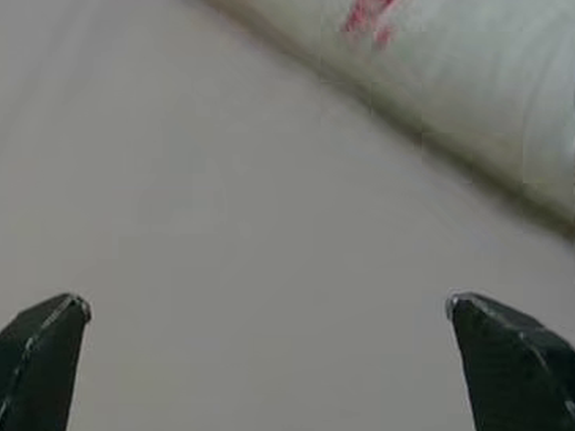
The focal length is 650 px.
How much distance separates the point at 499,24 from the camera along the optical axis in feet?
1.058

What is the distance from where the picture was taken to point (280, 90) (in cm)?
41.9

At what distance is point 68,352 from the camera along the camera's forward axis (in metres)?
0.100

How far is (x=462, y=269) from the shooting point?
315 mm

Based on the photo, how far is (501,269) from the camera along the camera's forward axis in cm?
31.4

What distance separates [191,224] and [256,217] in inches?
1.35

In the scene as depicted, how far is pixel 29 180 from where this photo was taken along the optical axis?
37.1 centimetres

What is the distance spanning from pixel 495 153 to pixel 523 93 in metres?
0.036

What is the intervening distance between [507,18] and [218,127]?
171mm

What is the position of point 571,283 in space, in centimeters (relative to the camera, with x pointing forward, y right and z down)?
(30.7, 12.8, 3.1)

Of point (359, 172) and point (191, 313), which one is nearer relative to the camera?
point (191, 313)

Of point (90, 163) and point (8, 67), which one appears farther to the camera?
point (8, 67)

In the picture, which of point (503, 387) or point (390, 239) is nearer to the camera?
point (503, 387)

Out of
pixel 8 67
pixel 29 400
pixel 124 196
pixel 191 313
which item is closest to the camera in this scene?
pixel 29 400

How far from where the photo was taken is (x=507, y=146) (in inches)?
12.70

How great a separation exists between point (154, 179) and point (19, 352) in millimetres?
290

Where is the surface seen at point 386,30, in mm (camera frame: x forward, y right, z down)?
(364, 54, -103)

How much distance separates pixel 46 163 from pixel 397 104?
0.698 ft

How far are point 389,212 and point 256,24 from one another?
0.671ft

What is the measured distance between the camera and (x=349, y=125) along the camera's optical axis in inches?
15.38

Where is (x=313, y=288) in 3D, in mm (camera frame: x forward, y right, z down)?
(304, 12, 34)

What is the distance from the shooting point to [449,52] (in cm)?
33.7

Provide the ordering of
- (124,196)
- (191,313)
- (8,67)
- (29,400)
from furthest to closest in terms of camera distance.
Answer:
1. (8,67)
2. (124,196)
3. (191,313)
4. (29,400)
